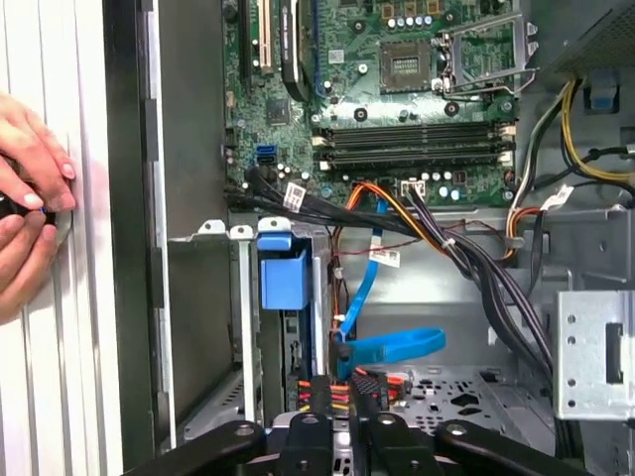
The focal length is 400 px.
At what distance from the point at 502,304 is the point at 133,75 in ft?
0.785

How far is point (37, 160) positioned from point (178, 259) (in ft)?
0.661

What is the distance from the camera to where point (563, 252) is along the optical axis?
244 mm

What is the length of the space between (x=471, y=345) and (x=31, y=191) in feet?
1.355

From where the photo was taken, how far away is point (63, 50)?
394 mm

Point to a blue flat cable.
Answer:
[392, 347]

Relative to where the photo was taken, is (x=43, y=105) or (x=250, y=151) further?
(x=43, y=105)

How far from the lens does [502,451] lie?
0.098m

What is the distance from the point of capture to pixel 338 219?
280 mm

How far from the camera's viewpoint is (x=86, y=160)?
0.393 m

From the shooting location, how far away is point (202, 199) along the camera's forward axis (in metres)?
0.285

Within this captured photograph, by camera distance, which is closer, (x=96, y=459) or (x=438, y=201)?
(x=438, y=201)

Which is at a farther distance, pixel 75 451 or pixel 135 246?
pixel 75 451

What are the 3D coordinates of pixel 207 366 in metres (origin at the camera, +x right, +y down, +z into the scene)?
(-0.080, 0.093, 0.294)

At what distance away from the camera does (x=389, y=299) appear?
354 millimetres

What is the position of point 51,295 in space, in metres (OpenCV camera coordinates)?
(-0.273, 0.054, 0.403)

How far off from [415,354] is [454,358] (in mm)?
189

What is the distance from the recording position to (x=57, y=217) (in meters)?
0.382
